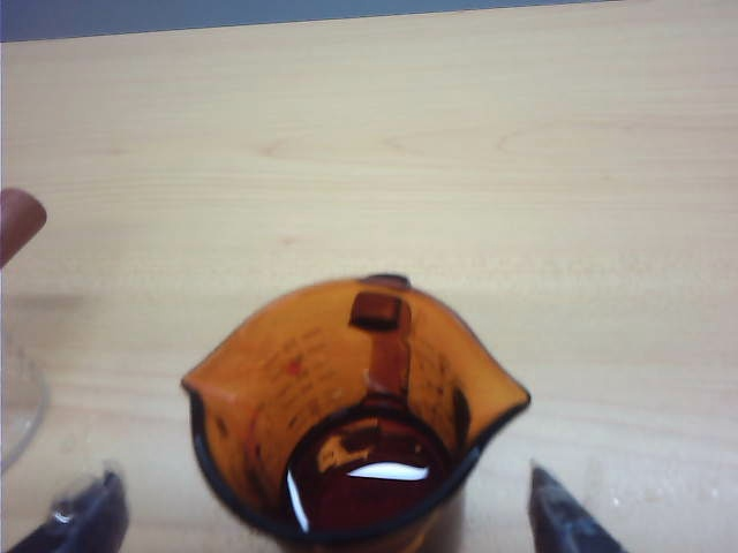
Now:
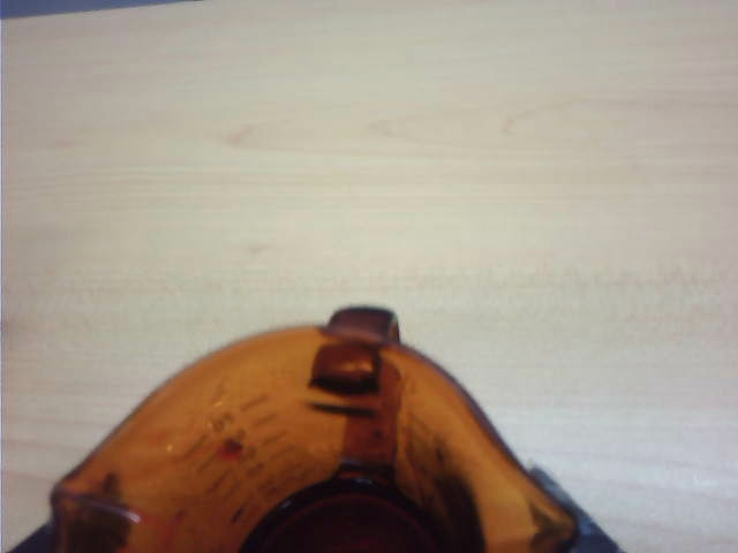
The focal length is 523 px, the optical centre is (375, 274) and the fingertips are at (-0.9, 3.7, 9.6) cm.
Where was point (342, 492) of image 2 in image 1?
[367, 417]
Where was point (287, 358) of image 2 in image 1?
[334, 302]
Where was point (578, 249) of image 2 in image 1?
[555, 244]
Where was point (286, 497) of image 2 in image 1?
[326, 414]
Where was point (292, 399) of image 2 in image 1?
[336, 333]
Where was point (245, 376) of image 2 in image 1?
[304, 313]
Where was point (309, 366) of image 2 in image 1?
[350, 308]
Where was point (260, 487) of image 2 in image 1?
[309, 403]
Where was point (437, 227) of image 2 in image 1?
[440, 225]
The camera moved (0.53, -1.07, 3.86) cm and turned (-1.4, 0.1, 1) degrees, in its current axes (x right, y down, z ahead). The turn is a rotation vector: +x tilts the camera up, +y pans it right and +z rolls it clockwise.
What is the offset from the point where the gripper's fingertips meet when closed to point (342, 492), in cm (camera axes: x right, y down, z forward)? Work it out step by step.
In image 1: (367, 417)
Lens distortion: small
Corrected for the turn = (367, 417) rotated by (1.4, -0.1, -1) degrees = (369, 403)
Disparity in y = 403 − 492 = -89 px
Pixels from centre = 403 − 274 = 129 px
Depth = (focal length × move down − pixels from centre × move ahead) / disparity = (523 × (-1.07) − 129 × 3.86) / (-89) = (-559.61 − 497.94) / (-89) = -1057.55 / (-89) = 11.9 cm
Right of the camera = (x − centre x) × depth / focal length = (342 − 375) × 11.9 / 523 = -0.8 cm
Down from the camera = (y − centre y) × depth / focal length = (492 − 274) × 11.9 / 523 = 5.0 cm
Offset = (right, down, depth) − fingertips = (-0.8, 5.0, 11.9) − (-0.9, 3.7, 9.6) = (0.1, 1.3, 2.3) cm
Between the fingers? no
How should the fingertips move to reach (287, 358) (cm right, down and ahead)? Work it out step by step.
In image 1: (334, 302)
Lens distortion: small
Corrected for the turn = (334, 302) rotated by (1.4, -0.1, -1) degrees = (334, 290)
Disparity in y = 290 − 358 = -68 px
Pixels from centre = 290 − 274 = 16 px
Depth = (focal length × move down − pixels from centre × move ahead) / disparity = (523 × (-1.07) − 16 × 3.86) / (-68) = (-559.61 − 61.76) / (-68) = -621.37 / (-68) = 9.1 cm
Right of the camera = (x − centre x) × depth / focal length = (287 − 375) × 9.1 / 523 = -1.5 cm
Down from the camera = (y − centre y) × depth / focal length = (358 − 274) × 9.1 / 523 = 1.5 cm
Offset = (right, down, depth) − fingertips = (-1.5, 1.5, 9.1) − (-0.9, 3.7, 9.6) = (-0.6, -2.2, -0.5) cm
Between the fingers? no
